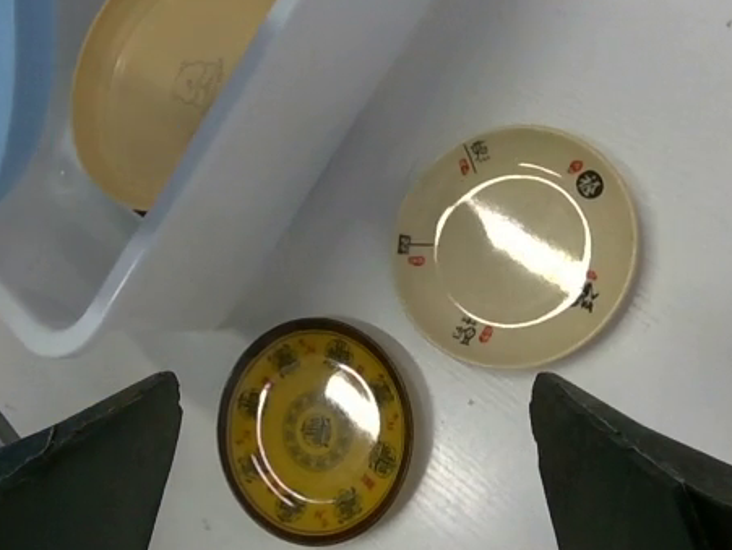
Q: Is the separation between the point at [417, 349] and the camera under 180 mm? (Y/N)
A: N
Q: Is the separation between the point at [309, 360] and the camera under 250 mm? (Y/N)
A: N
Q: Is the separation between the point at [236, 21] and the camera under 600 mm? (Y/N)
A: Y
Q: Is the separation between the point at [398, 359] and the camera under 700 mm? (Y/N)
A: Y
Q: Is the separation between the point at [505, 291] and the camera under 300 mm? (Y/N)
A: N
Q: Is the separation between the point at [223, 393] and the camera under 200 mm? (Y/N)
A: N
